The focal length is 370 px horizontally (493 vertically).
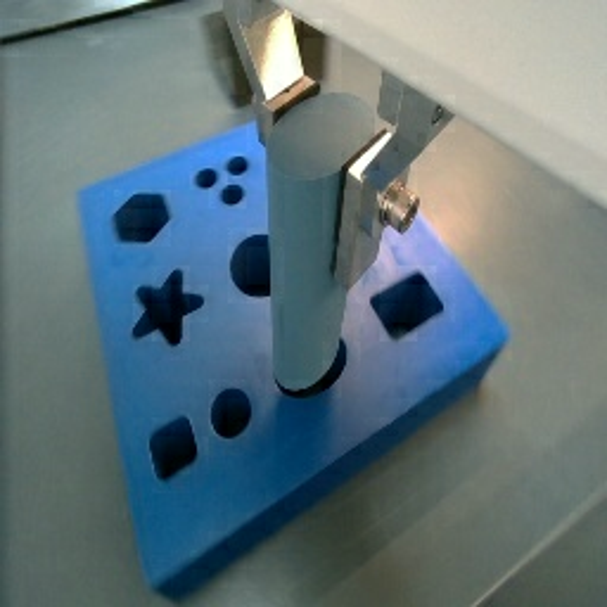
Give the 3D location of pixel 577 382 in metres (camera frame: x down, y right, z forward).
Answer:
(0.043, 0.208, 0.272)

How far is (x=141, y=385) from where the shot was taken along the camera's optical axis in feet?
0.70

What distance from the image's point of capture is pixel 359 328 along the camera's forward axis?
0.23 metres

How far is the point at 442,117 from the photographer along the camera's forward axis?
9.4 centimetres

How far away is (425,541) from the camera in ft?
0.74

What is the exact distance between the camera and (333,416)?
0.680 feet

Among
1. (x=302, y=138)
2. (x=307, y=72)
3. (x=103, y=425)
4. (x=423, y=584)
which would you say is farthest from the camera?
(x=307, y=72)

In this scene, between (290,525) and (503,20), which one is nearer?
(503,20)

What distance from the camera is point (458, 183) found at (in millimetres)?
369

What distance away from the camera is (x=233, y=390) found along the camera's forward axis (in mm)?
215

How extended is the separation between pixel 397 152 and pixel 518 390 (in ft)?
0.75

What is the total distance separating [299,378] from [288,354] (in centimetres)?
1.5

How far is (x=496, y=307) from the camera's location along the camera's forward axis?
303 millimetres

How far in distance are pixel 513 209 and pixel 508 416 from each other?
0.552ft

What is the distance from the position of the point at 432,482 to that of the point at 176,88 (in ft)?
1.38

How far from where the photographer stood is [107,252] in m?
0.26

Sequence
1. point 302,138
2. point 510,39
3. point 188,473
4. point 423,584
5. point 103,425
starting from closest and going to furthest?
point 510,39 → point 302,138 → point 188,473 → point 423,584 → point 103,425

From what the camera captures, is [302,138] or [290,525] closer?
[302,138]

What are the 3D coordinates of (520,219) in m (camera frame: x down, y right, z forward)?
(-0.062, 0.211, 0.347)

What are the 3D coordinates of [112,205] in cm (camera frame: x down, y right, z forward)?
(-5.8, -14.0, 28.2)

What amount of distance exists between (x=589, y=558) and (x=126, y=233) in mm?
354

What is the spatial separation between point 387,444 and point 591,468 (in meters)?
0.14
